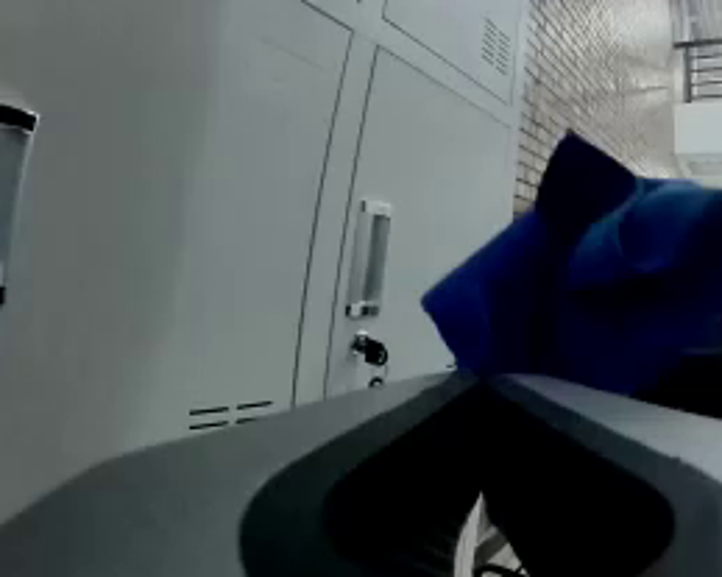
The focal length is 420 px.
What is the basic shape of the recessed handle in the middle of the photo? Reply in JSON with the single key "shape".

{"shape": "rectangle"}

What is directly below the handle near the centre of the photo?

A lock with a key in it

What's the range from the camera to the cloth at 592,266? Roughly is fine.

around 123 millimetres

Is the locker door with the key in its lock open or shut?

Shut

